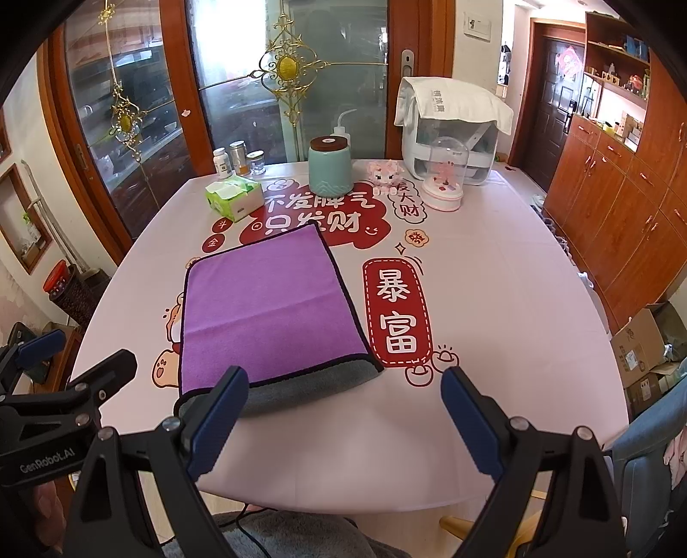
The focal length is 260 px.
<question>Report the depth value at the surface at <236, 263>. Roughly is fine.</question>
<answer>0.48 m</answer>
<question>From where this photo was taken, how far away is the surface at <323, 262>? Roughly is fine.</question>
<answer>0.47 m</answer>
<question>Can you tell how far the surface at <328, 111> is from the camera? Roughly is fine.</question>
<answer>0.69 m</answer>
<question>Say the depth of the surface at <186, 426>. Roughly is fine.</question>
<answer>0.07 m</answer>
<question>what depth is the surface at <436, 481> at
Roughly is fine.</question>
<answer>0.25 m</answer>
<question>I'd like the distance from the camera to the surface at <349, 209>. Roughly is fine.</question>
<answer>0.58 m</answer>
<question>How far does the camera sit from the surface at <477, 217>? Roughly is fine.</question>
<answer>0.57 m</answer>
